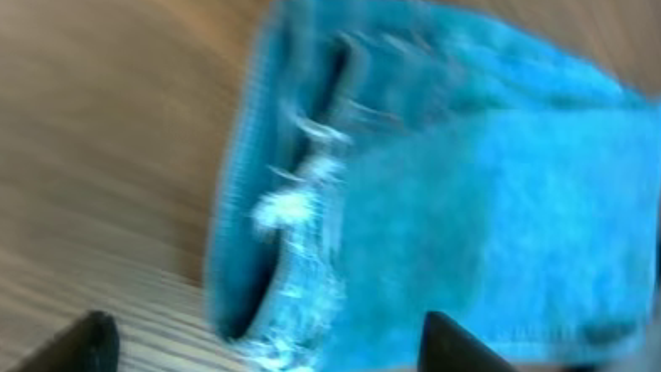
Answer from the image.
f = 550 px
**Depth check: is point (83, 32) in front of point (349, 59) from the camera's point of view? Return a boolean.**
True

**How much more depth does point (591, 14) have than point (110, 137)? Use centimeters. A rough figure will do.**
About 22 cm further away.

**Is point (443, 216) nearer the camera than point (641, 241) is? Return a boolean.**
True

**what's the real distance point (591, 14) to point (641, 241)
Use centimeters. A rough figure will do.**
Straight line: 21 cm.

